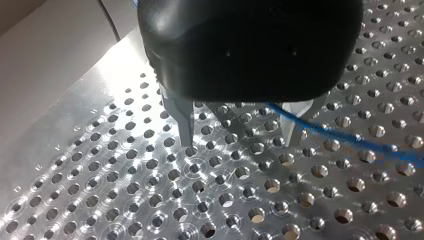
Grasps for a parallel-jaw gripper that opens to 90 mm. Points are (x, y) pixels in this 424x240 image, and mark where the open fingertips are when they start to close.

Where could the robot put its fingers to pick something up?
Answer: [[276, 139], [379, 130]]

